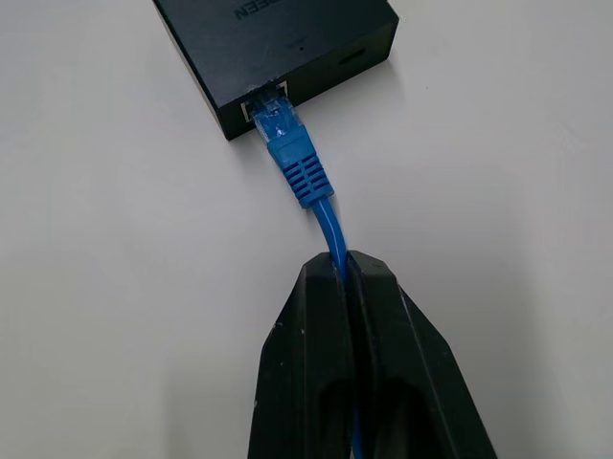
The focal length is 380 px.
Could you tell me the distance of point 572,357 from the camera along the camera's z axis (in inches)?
4.01

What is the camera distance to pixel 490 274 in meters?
0.105

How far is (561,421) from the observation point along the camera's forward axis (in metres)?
0.099

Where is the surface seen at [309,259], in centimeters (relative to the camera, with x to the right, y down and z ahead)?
(0.2, 0.8, 10.2)

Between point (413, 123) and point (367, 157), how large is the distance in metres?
0.018

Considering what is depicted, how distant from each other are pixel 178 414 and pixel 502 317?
9.0cm

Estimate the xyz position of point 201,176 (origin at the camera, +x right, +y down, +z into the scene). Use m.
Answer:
(-0.029, -0.015, 0.108)

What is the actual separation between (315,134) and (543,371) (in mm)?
91

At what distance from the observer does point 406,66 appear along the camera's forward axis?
114mm

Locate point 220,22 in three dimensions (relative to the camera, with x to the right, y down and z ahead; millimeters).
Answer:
(-21, -55, 99)

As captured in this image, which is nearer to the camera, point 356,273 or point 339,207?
point 356,273

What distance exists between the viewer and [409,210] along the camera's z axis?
0.106 metres

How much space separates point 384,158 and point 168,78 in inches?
2.69

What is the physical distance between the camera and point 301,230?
4.15 inches

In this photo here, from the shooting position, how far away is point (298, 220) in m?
0.106

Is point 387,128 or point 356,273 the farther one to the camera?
point 387,128

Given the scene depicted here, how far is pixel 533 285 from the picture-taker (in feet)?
0.343

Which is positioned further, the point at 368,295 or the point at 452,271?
the point at 452,271

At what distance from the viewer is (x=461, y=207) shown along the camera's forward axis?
0.351 ft

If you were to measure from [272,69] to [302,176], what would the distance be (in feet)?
0.094
